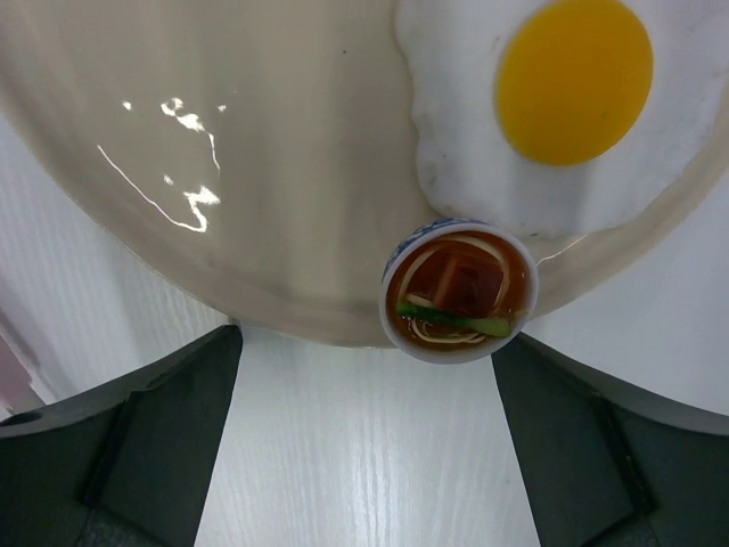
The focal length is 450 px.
Estimate how much forward motion is left before the fingertips draw level with the egg near (560,111).
Answer: 3 cm.
How far do the arm's fingertips sit from the cream plate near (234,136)?
a: 7 cm
b: 13 cm
c: 4 cm
d: 2 cm
Answer: a
